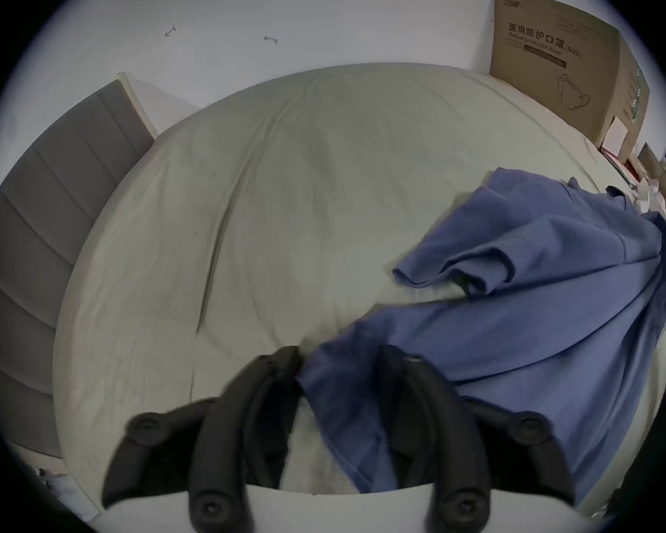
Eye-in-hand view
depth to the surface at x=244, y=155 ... 22.4 centimetres
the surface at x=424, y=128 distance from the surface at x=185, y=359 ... 32.0 centimetres
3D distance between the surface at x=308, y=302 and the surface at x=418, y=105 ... 32.7 centimetres
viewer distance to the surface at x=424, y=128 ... 20.0 centimetres
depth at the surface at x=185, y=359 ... 11.1 centimetres
